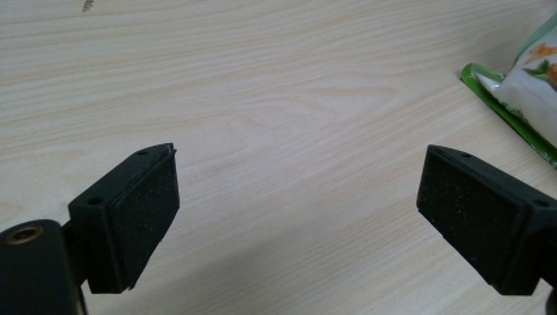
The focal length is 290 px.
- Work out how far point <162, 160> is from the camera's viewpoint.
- 91 millimetres.
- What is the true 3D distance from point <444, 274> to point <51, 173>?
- 217 millimetres.
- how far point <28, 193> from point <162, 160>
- 101 millimetres.
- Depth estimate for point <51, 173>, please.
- 146 millimetres.
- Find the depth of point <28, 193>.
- 139 millimetres.
